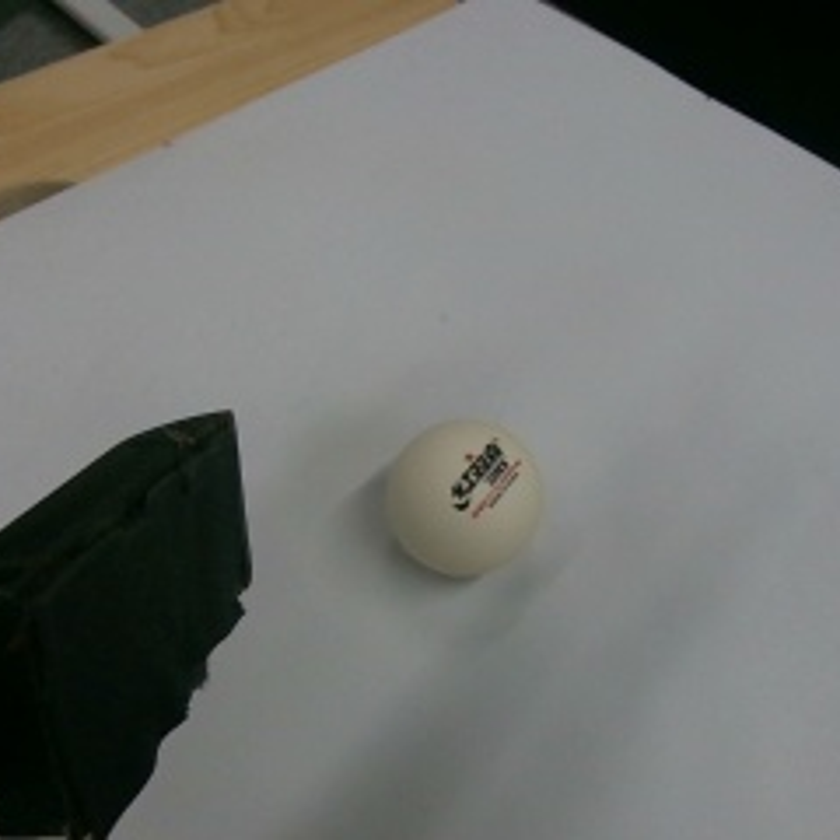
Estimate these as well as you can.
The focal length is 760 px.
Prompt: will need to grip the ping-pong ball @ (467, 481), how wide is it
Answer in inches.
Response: 1.5 inches

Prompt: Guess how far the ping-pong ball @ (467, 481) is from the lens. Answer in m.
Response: 0.178 metres

